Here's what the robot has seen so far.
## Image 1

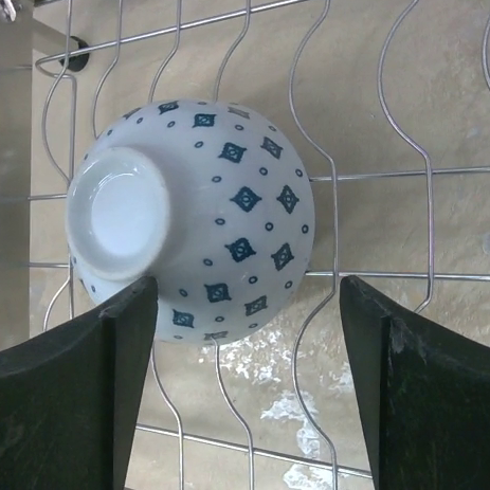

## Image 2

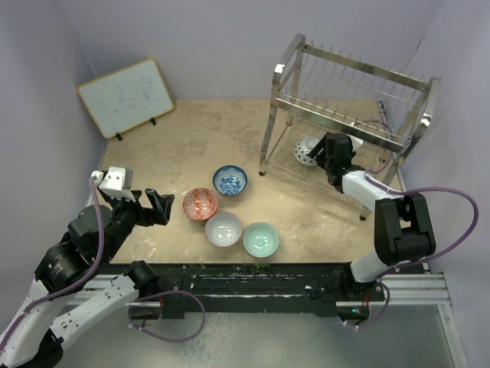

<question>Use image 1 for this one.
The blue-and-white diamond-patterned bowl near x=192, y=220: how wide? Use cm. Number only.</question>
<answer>9.6</answer>
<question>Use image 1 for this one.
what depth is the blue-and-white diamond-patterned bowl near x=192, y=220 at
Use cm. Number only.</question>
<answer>13.8</answer>
